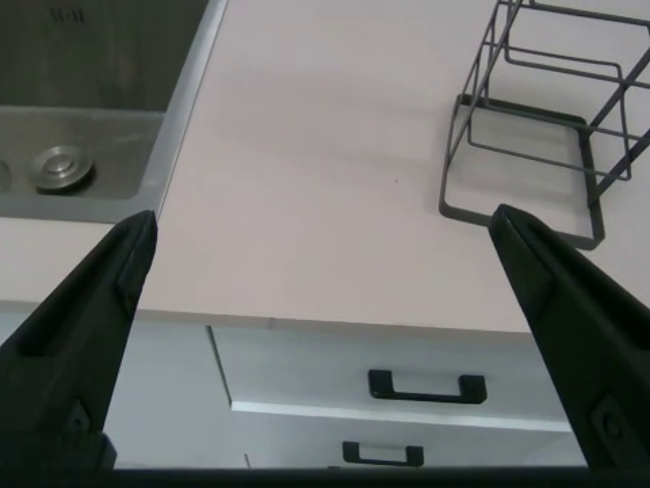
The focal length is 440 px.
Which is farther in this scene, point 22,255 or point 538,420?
point 538,420

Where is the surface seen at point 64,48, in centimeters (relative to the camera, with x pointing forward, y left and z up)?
(59.1, 36.3, 27.3)

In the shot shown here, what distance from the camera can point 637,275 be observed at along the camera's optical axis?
1.011ft

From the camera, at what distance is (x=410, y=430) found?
499 mm

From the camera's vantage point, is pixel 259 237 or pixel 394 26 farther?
pixel 394 26

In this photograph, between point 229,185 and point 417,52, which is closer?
point 229,185

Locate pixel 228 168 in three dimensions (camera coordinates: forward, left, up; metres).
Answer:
(0.345, 0.077, 0.059)

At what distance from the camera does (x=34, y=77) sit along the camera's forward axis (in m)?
0.616

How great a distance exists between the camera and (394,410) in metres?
0.466

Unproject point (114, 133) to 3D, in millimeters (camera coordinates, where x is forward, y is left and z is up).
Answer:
(624, 307, 160)

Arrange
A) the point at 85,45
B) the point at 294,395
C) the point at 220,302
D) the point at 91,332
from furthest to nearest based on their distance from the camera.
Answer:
the point at 85,45, the point at 294,395, the point at 220,302, the point at 91,332

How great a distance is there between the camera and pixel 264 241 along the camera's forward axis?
30.3 centimetres

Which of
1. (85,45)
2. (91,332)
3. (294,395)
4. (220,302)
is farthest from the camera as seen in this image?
(85,45)

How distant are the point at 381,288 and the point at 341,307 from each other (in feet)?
0.098

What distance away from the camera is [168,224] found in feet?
1.009

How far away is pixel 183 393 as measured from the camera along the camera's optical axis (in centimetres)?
43.8

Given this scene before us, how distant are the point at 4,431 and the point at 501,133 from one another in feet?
1.323

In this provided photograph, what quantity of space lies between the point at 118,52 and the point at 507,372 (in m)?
0.614

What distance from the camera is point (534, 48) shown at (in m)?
0.499

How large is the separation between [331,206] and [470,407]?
26.4 cm

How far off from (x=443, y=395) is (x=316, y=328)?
7.07 inches

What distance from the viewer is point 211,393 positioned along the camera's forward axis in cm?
43.2

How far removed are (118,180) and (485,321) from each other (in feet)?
1.639
